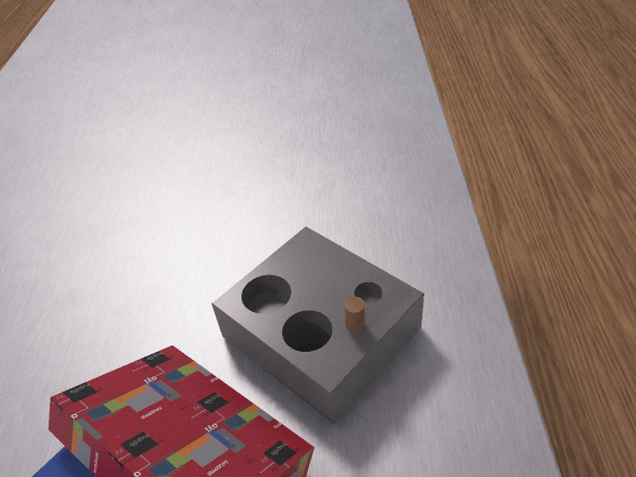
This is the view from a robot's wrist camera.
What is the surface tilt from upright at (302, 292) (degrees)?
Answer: about 90°
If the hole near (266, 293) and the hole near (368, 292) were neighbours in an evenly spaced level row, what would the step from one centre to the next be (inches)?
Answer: about 2.7 inches
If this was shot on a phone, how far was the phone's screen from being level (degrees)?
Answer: about 45°
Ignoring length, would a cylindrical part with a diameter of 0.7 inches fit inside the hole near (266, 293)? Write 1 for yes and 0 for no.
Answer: 1
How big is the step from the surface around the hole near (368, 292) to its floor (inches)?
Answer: about 0.3 inches
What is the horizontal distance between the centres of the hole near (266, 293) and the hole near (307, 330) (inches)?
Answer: about 1.7 inches
